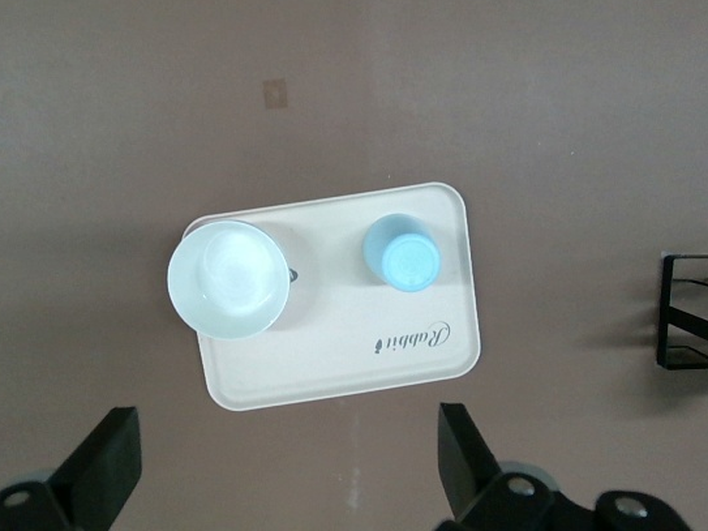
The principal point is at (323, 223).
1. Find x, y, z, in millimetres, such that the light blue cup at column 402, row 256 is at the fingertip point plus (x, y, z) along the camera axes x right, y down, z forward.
(81, -33, 288)
